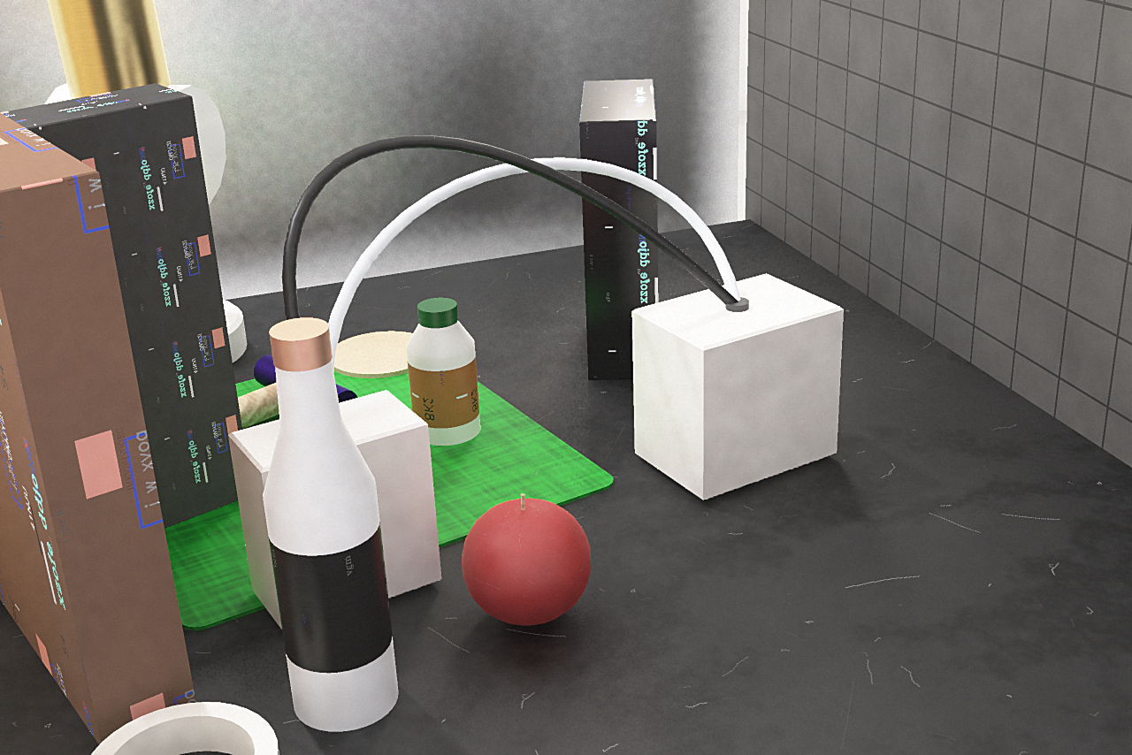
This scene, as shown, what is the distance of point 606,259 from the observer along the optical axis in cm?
114.6

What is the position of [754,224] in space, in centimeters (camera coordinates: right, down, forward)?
(20.7, -16.7, 154.3)

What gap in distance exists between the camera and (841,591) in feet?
2.922

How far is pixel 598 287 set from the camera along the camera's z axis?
3.796 feet

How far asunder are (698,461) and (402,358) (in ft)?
1.148

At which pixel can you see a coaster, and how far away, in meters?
[373,354], 1.243 meters

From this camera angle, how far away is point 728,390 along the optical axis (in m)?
0.970

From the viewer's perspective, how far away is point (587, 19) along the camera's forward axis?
1487 millimetres

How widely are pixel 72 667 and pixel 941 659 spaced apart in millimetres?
494

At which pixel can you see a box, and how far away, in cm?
(607, 239), 113.9 cm

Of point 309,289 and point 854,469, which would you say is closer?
point 854,469

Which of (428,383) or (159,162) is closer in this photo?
(159,162)

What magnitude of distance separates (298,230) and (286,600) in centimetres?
22.9

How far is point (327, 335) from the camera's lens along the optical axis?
2.340 ft

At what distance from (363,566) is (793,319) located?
38.0cm

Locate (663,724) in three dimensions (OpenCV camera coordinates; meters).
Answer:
(0.054, 0.192, 0.780)

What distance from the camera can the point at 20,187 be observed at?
653 millimetres

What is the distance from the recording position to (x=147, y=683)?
0.780m

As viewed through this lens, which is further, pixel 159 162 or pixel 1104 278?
pixel 1104 278
